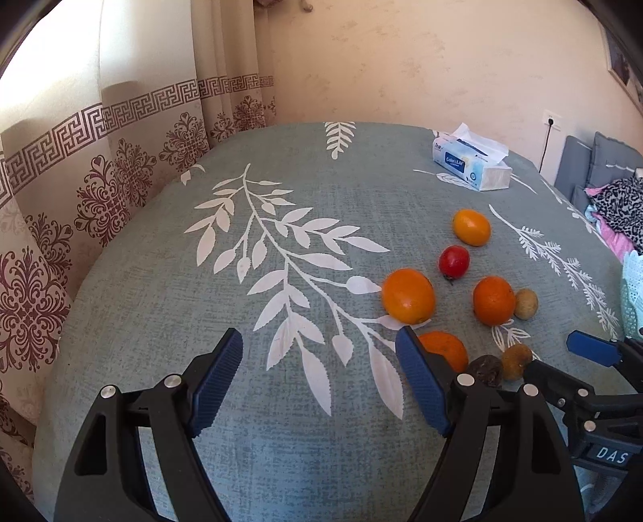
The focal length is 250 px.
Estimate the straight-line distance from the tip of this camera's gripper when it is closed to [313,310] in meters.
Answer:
0.049

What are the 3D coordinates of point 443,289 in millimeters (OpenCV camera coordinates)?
(105, 21, 189)

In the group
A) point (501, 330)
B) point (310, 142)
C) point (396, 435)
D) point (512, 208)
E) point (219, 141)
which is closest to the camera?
point (396, 435)

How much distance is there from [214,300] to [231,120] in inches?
22.01

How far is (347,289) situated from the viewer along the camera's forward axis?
19.3 cm

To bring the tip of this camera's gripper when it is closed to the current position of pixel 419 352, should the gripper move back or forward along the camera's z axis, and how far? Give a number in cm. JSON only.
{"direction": "back", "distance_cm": 4.0}

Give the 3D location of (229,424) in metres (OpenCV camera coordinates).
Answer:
(-0.052, 0.093, 0.116)

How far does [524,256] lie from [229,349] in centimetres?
30.0

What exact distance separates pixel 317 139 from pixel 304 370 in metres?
0.424

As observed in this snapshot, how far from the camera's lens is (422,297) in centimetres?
15.4

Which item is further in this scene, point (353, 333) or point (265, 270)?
point (265, 270)

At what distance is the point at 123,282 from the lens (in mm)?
183

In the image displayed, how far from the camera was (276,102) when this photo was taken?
0.929m

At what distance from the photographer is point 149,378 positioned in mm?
129

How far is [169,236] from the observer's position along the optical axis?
236 mm

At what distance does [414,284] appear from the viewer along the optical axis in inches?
6.22

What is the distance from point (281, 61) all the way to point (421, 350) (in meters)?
1.176

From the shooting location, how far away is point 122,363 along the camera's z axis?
13.0 cm

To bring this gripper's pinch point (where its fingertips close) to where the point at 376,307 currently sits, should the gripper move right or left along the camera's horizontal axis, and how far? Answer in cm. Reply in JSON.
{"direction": "right", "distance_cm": 4.3}

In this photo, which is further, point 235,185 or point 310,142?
point 310,142

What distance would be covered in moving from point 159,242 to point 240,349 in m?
0.192

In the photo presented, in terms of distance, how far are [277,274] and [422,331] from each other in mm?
125

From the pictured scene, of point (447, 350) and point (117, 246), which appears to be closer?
point (447, 350)

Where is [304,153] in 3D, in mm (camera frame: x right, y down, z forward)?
(-24, -192, 397)

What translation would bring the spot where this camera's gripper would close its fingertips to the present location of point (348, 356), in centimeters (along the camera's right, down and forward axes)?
(1.9, 2.5, 2.3)

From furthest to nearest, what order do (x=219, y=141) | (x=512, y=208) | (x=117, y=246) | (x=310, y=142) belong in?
(x=219, y=141)
(x=310, y=142)
(x=512, y=208)
(x=117, y=246)

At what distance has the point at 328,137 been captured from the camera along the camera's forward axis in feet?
1.431
